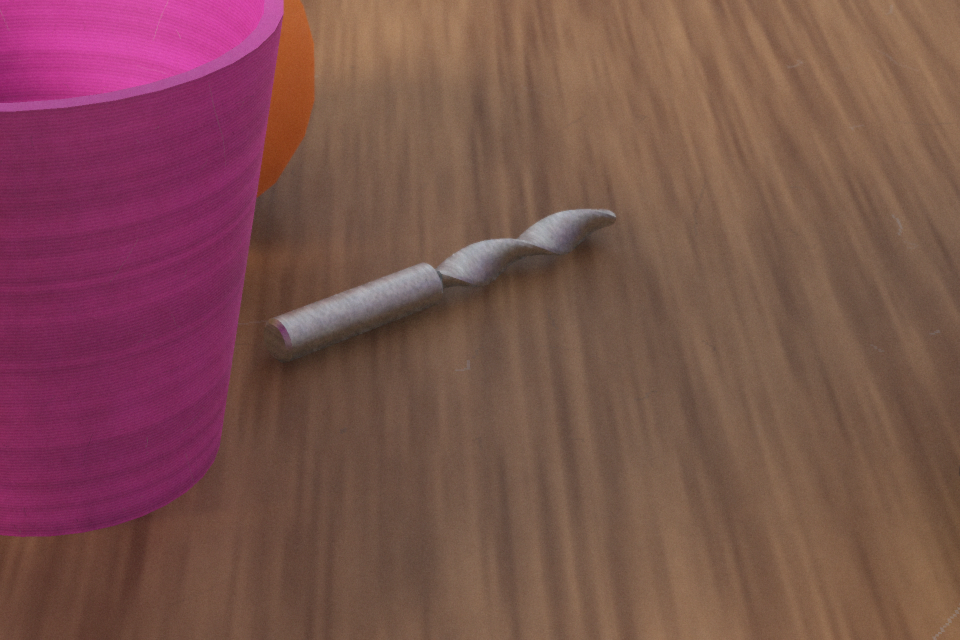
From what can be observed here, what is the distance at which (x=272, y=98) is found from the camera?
0.409m

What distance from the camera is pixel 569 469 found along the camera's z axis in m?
0.363

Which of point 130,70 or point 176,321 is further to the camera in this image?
point 130,70

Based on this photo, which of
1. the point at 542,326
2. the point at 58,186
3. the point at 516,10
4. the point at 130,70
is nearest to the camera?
the point at 58,186

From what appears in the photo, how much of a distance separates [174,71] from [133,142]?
6.2 centimetres

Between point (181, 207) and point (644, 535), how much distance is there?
0.093m

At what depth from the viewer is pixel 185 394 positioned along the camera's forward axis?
34.0 centimetres

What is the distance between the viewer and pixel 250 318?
406mm

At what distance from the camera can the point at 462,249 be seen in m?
0.417

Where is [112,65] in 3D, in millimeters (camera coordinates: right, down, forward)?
(-63, -44, 368)

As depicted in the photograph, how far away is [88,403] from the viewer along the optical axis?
0.327 m

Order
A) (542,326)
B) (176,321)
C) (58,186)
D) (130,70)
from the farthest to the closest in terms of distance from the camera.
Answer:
1. (542,326)
2. (130,70)
3. (176,321)
4. (58,186)

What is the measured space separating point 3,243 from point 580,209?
0.505ft

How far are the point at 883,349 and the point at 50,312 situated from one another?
0.540 ft

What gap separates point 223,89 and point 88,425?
0.058 m

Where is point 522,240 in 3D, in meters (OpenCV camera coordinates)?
(0.008, -0.016, 0.421)

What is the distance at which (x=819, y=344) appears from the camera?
1.324 ft

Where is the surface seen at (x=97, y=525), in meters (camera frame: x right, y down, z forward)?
(-0.061, 0.033, 0.343)

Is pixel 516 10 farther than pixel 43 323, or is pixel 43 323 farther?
pixel 516 10

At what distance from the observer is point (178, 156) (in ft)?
1.018

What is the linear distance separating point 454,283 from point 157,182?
11.0cm

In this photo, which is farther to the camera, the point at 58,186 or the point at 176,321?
the point at 176,321

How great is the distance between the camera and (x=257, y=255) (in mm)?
428
